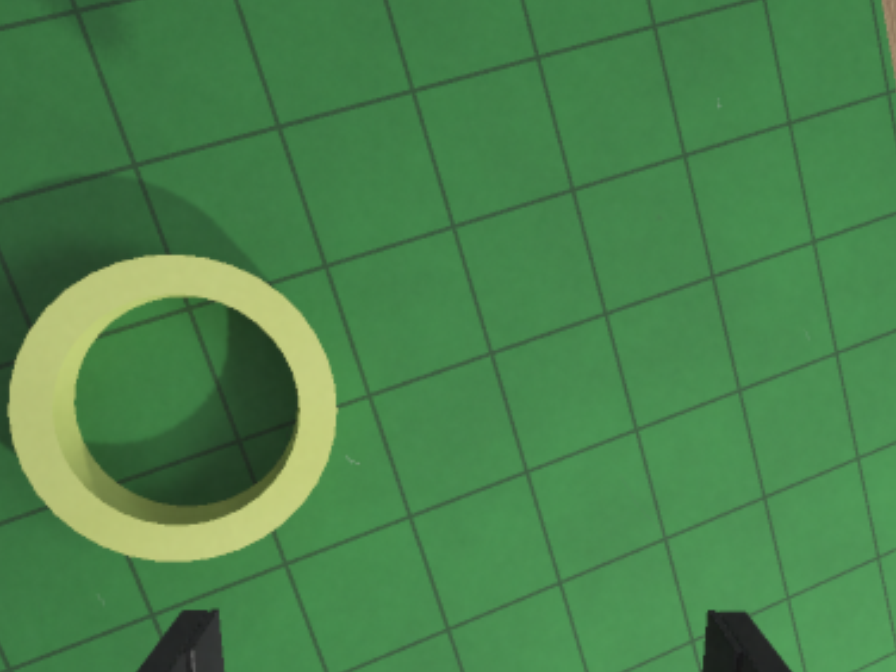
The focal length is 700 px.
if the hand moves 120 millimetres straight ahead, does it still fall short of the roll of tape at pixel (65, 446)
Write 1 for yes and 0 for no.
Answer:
0
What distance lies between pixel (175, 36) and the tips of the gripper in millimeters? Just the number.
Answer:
217
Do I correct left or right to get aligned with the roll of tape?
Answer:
left
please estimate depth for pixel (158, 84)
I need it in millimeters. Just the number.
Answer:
236
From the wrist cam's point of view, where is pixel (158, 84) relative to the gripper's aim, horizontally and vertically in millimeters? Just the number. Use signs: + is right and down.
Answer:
[-103, -139]
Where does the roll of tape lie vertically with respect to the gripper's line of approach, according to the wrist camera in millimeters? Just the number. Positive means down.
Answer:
-23
